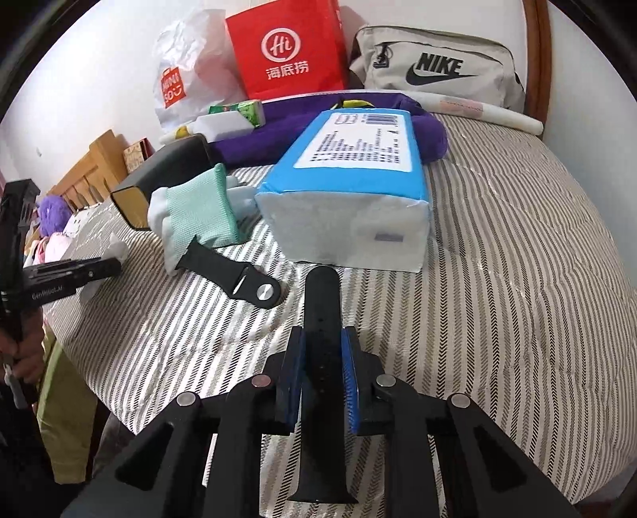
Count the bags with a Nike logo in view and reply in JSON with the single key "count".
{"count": 1}
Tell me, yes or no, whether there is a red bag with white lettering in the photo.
Yes, there is.
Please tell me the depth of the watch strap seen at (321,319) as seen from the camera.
128 millimeters.
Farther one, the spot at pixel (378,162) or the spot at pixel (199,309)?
The spot at pixel (199,309).
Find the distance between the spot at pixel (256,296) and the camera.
150 millimeters.
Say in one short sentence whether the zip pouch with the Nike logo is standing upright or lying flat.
The Nike pouch is standing upright.
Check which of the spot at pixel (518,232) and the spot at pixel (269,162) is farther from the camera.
The spot at pixel (269,162).
